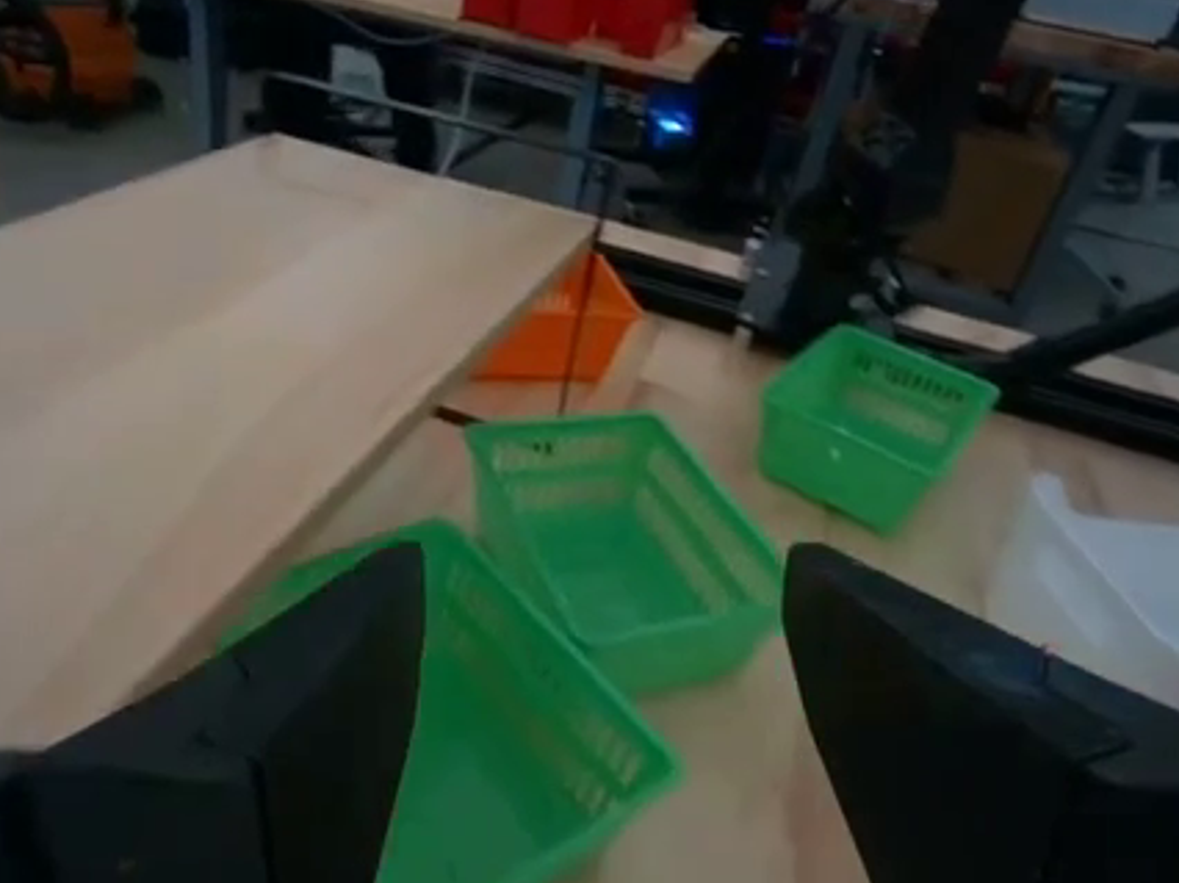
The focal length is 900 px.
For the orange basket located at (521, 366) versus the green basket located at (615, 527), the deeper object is the orange basket.
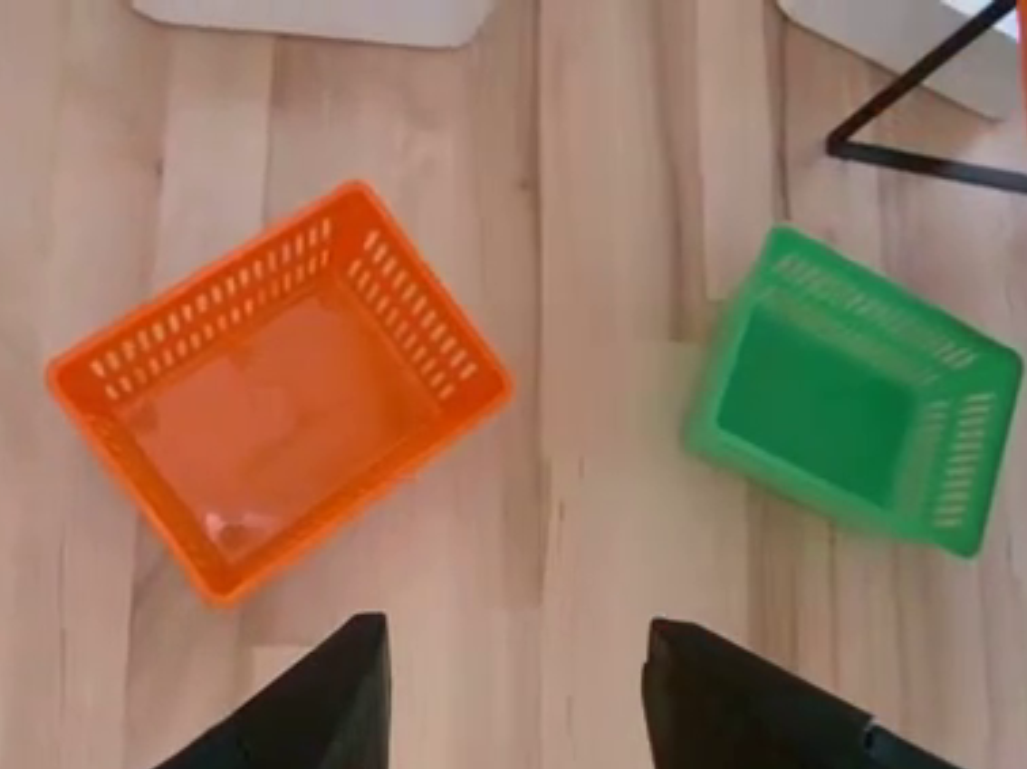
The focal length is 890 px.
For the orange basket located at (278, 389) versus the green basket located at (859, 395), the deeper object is the green basket.
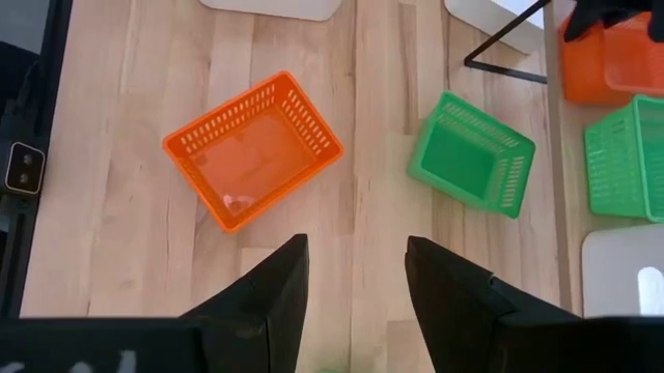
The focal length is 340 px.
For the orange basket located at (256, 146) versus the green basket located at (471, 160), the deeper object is the green basket.
